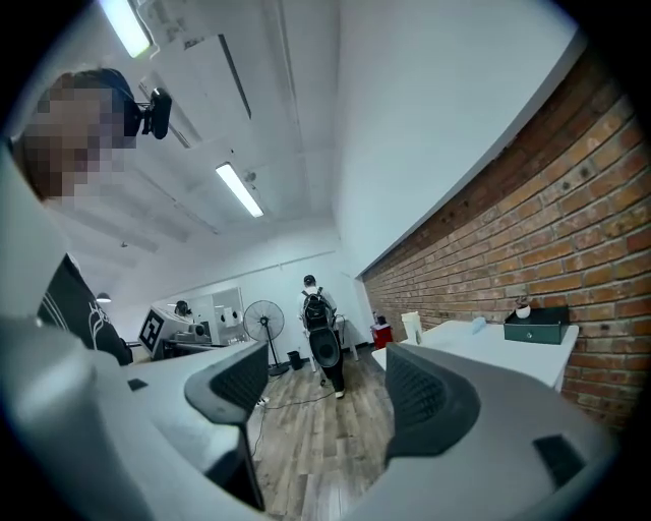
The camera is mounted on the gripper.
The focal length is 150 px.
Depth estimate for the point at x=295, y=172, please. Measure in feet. about 7.3 ft
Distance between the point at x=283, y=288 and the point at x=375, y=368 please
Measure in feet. about 7.5 ft
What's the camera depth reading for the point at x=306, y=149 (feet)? about 6.1 ft
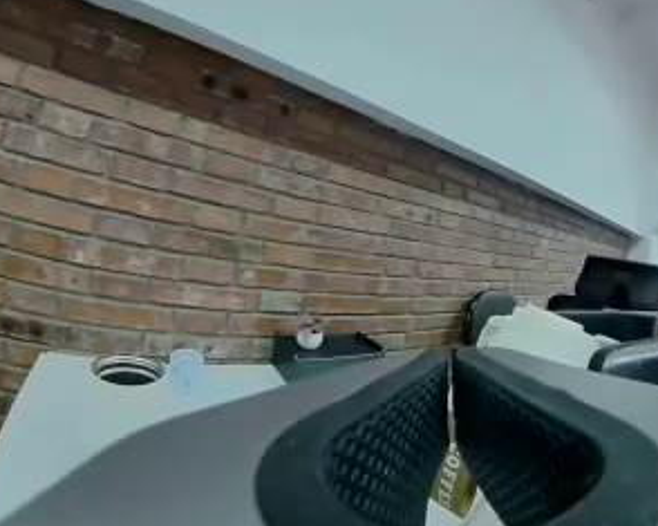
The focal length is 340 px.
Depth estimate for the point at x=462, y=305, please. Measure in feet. about 3.9 ft
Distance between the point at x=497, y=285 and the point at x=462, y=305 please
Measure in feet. about 0.8 ft
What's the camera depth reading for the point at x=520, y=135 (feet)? about 3.3 ft
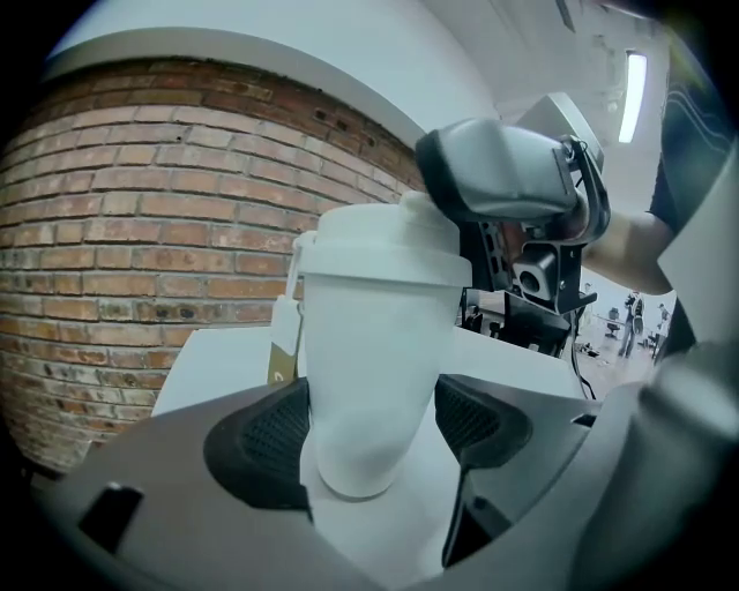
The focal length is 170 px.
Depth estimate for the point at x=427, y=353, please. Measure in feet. about 0.2 ft
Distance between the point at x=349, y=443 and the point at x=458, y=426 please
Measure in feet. about 0.2 ft
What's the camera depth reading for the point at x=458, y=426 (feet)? about 0.2 ft
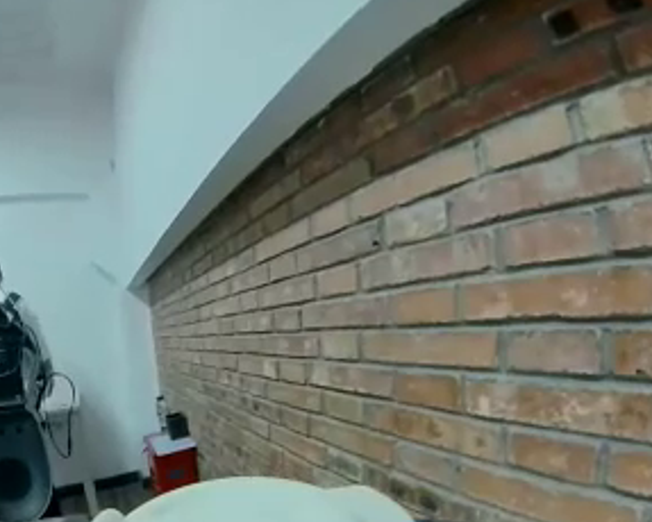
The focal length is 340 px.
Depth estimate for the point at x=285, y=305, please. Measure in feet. about 2.5 ft
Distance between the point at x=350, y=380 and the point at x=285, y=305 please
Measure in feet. about 0.8 ft
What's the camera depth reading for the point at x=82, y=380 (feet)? about 5.9 ft
